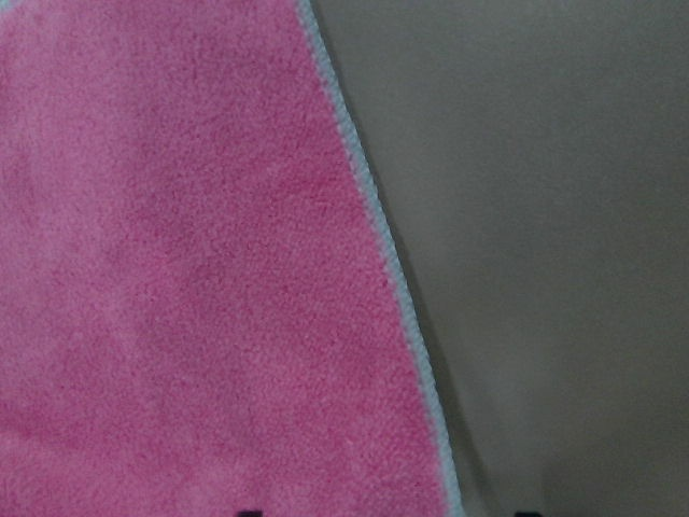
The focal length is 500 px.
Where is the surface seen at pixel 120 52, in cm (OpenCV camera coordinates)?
(-8.6, -7.8, 19.0)

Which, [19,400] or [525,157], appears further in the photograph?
[19,400]

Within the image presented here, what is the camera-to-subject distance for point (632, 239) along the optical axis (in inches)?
5.38

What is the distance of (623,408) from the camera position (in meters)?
0.140

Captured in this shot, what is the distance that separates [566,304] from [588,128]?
50mm

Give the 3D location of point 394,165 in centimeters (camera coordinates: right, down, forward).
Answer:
(1.6, -2.9, 15.8)

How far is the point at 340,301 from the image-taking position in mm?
165

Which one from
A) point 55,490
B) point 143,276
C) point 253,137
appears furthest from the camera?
point 55,490

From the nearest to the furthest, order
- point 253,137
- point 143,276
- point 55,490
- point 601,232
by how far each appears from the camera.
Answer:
point 601,232 < point 253,137 < point 143,276 < point 55,490

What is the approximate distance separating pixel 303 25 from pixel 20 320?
0.175 metres

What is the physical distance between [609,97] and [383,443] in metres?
0.123

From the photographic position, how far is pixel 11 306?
22.1 cm

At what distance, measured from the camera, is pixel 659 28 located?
131mm

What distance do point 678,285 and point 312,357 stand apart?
0.362 ft

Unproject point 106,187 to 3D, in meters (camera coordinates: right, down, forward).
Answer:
(-0.095, -0.027, 0.197)

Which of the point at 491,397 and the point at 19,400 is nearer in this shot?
the point at 491,397

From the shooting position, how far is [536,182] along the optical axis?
0.144m

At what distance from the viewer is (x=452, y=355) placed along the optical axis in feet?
0.512

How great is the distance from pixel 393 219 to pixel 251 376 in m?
0.076

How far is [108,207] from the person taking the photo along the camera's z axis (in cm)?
19.7

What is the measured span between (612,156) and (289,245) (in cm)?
10.1

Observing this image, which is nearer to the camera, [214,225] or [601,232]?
[601,232]

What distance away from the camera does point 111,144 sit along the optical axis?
194mm
